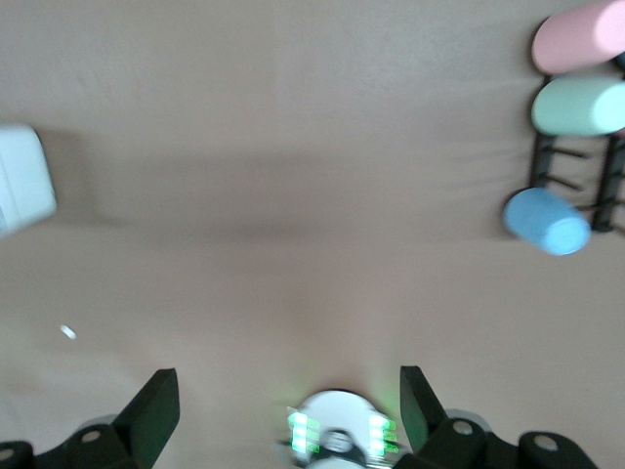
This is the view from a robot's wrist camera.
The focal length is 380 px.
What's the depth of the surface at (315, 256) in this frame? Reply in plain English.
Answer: In camera coordinates, the surface at (315, 256) has a depth of 649 mm.
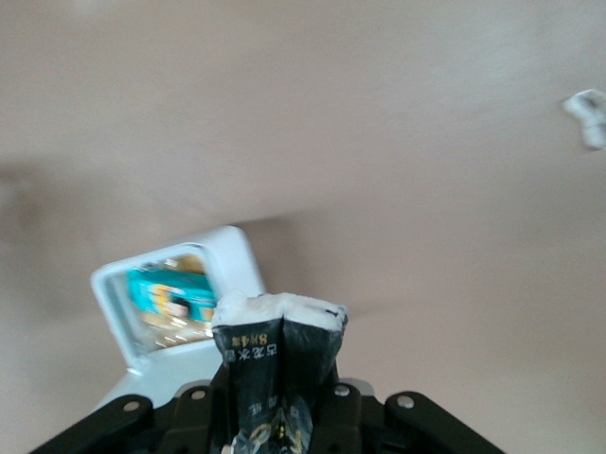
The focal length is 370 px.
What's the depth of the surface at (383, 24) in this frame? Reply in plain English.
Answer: In camera coordinates, the surface at (383, 24) has a depth of 407 mm.
